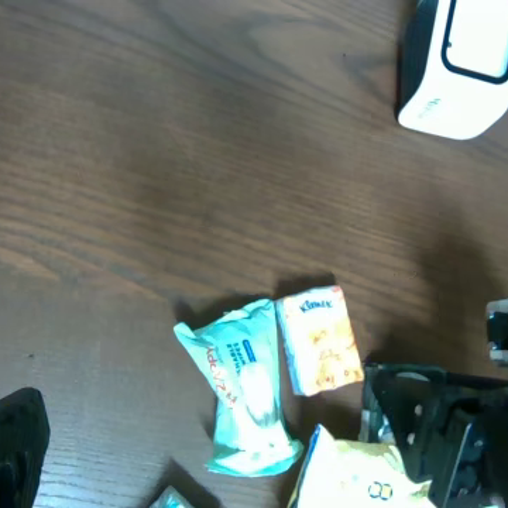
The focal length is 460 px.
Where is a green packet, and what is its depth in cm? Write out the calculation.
Location: (232, 346)
Opposite edges: (223, 316), (261, 475)
Apparent size = sqrt((261 - 223)^2 + (475 - 316)^2) = 163 px
Physical size ≈ 11.0 cm
Depth = focal length * physical size / apparent size = 460 * 11.0 / 163 = 31.0 cm
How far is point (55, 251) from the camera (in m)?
0.33
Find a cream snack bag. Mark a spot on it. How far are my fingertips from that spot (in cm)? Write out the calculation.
Where the fingertips would meet: pixel (257, 416), depth ≈ 9.5 cm
Cream snack bag: pixel (319, 339), depth ≈ 33.7 cm
Forward = object depth - fingertip depth = 33.7 - 9.5 = 24.2 cm
Right of the fingertips ≈ 4.3 cm
Down from the fingertips ≈ 2.8 cm
Distance = sqrt(forward^2 + right^2 + down^2) = sqrt(24.2^2 + 4.3^2 + 2.8^2) = 24.7 cm
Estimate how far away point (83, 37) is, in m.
0.37
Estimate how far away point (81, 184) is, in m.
0.34
